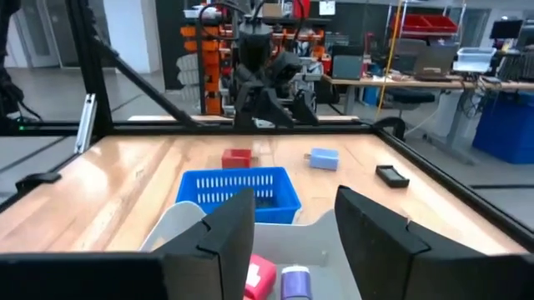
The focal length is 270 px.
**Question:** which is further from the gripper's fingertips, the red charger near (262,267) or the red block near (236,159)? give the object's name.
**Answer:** red block

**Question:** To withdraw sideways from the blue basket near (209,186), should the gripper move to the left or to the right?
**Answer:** right

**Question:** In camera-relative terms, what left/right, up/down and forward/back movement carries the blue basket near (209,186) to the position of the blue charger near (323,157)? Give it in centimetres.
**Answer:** right 19.6, up 3.9, forward 12.6

